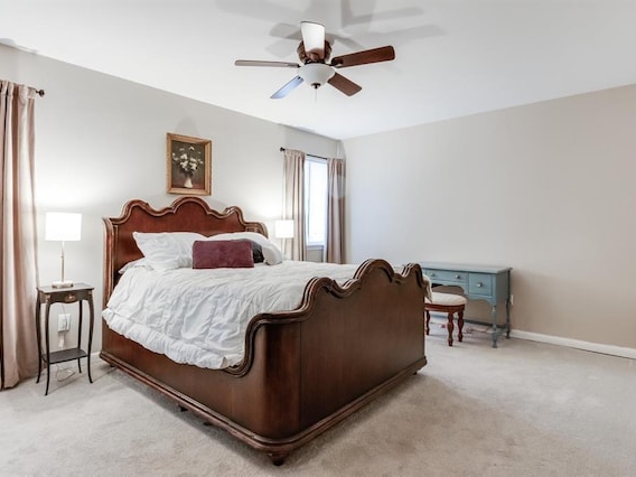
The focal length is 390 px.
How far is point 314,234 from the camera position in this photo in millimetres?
5803

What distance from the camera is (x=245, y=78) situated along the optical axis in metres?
3.62

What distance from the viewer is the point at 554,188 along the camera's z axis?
4.05m

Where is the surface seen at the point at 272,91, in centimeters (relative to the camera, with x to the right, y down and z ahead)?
(-46, -150, 396)

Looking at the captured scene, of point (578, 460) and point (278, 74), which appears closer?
point (578, 460)

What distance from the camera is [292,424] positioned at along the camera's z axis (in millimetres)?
2042

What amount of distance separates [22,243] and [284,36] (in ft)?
8.36

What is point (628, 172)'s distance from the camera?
11.9 feet

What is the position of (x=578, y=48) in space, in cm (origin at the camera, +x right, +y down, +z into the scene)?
(199, -145, 293)

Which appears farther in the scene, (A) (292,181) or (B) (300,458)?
(A) (292,181)

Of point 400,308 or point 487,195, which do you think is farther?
point 487,195

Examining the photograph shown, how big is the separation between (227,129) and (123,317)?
2.44 m

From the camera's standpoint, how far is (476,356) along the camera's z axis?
3681 millimetres

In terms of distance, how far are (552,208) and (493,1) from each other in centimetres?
248

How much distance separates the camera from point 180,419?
98.2 inches

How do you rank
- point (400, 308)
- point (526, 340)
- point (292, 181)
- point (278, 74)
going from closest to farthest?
point (400, 308) < point (278, 74) < point (526, 340) < point (292, 181)

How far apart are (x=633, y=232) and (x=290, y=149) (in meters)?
3.92

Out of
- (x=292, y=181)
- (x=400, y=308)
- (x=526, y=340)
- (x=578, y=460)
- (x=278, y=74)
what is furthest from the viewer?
(x=292, y=181)

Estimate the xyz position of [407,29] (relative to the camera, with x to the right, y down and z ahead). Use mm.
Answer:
(619, -1451, 2691)

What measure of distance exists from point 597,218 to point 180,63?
4.15 m

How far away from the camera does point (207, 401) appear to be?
2348 mm

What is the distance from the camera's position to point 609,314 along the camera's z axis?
374cm

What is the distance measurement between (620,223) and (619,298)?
721mm
